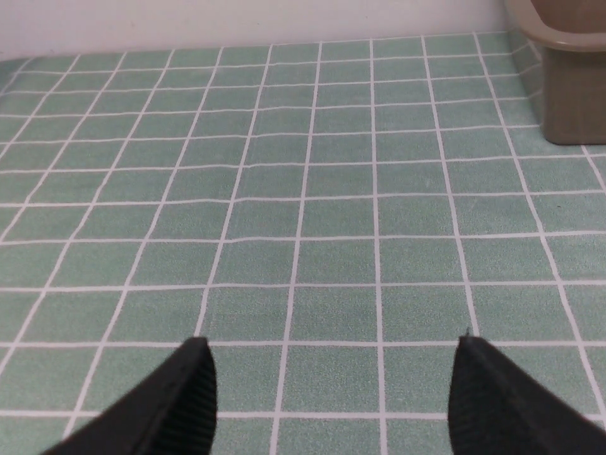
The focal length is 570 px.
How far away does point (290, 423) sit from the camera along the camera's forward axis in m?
0.259

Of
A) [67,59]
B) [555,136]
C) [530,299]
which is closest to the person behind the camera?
[530,299]

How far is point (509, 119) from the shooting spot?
1.403ft

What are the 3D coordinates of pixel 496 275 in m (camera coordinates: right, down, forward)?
(0.107, 0.026, 0.313)

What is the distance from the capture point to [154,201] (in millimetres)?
391

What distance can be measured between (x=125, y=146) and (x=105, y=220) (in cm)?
8.7

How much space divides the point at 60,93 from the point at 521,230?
16.24 inches

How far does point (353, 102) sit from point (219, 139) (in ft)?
0.376

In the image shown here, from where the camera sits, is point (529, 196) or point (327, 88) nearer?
point (529, 196)

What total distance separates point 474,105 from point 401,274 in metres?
0.194

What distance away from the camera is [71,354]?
30.0 centimetres

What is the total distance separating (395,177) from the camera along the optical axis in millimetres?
387

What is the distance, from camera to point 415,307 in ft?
0.987

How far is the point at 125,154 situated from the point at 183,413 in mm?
372

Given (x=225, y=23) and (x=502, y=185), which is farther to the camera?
(x=225, y=23)

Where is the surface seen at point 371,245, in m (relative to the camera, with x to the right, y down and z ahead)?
(0.041, 0.011, 0.339)

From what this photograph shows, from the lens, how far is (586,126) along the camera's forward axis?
38.5cm

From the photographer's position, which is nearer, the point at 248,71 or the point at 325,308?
the point at 325,308

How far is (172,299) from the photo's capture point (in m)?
0.322

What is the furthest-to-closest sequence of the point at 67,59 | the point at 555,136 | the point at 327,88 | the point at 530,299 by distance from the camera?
the point at 67,59 → the point at 327,88 → the point at 555,136 → the point at 530,299

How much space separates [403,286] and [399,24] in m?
0.323

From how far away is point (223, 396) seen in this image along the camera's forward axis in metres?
0.273

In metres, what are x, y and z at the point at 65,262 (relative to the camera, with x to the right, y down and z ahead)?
(-0.144, 0.021, 0.353)
